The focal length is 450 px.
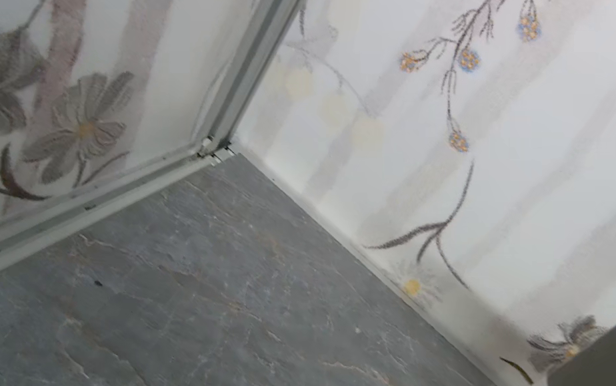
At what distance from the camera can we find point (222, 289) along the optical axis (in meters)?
0.39

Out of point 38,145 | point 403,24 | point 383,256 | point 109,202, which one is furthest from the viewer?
point 383,256

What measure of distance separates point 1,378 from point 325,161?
0.38 metres

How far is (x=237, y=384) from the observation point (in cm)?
33.6

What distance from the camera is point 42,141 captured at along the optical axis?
34.7cm

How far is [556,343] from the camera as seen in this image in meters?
0.52

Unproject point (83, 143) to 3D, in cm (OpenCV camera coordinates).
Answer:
(-18.9, -4.0, 38.8)

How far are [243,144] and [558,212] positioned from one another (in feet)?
1.25

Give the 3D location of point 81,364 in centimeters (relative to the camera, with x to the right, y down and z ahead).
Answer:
(-14.3, 10.1, 29.0)

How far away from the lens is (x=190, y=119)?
1.671 feet

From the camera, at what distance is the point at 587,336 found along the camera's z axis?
504 mm

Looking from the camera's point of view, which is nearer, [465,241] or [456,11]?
[456,11]

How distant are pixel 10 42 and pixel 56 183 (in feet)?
0.47

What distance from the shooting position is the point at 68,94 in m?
0.34

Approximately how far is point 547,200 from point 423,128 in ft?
0.50

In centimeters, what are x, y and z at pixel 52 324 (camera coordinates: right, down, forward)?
(-16.5, 8.0, 29.8)

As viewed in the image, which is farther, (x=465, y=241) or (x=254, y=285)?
(x=465, y=241)

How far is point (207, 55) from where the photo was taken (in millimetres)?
463

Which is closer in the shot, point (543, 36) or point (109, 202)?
point (109, 202)

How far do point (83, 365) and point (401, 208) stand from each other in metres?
0.37

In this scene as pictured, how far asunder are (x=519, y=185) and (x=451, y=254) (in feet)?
0.37

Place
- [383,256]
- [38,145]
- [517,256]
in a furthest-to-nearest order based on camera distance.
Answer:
[383,256], [517,256], [38,145]

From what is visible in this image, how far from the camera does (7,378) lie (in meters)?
0.26
